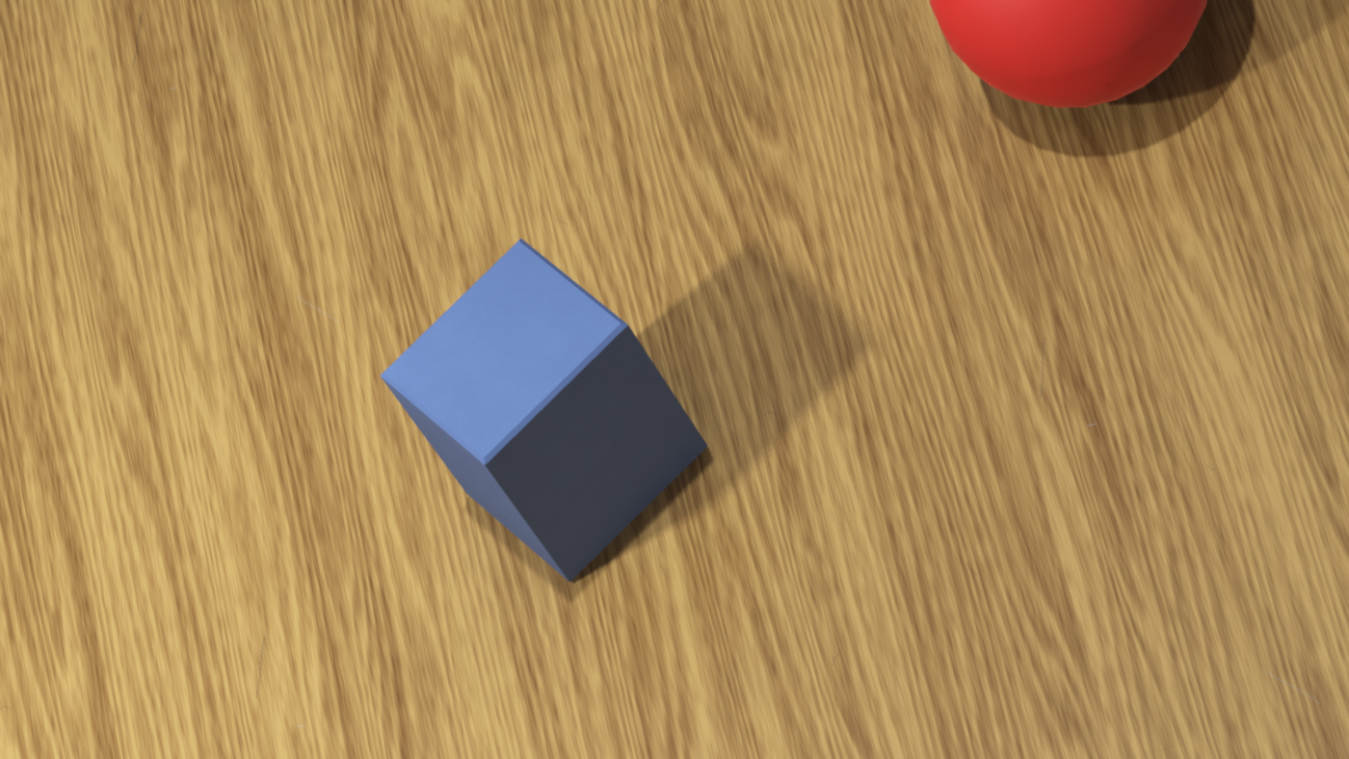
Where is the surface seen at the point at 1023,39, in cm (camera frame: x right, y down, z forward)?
(10.1, -9.9, 163.5)

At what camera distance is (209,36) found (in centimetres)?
182.0

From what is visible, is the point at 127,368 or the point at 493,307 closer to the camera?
the point at 493,307

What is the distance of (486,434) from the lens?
1.607 m

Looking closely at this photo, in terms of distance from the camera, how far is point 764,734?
1610 mm

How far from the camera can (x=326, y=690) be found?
1670mm

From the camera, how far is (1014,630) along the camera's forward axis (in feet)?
5.247

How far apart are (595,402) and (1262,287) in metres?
0.196

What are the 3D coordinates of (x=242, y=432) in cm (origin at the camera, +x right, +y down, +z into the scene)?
(-13.3, 1.6, 173.1)

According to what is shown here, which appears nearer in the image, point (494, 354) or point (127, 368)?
point (494, 354)

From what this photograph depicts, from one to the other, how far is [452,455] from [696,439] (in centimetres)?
7.3

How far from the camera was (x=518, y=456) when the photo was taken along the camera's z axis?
5.287 feet

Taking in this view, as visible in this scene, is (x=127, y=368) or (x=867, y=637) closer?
(x=867, y=637)

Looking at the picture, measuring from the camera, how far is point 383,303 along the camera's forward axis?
1.738m

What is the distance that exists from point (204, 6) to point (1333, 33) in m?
0.382

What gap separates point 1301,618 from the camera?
156.9 cm

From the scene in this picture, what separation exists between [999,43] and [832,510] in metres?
0.144
